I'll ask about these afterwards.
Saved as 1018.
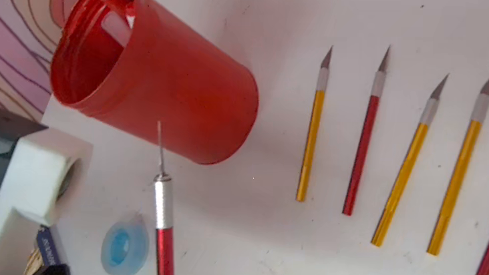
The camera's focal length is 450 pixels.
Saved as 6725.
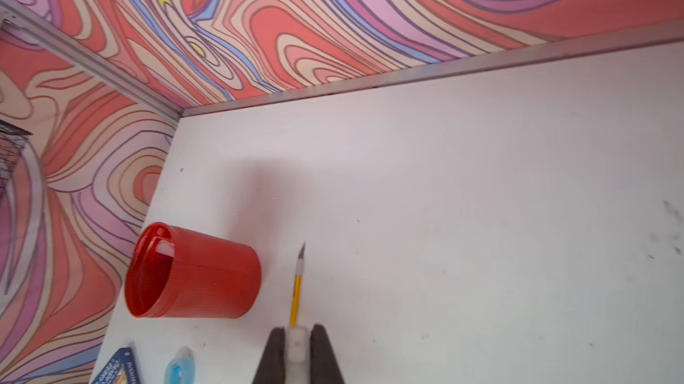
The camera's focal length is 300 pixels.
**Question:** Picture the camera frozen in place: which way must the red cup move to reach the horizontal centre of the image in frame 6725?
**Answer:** Right.

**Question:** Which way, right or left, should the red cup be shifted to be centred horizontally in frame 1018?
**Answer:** Right.

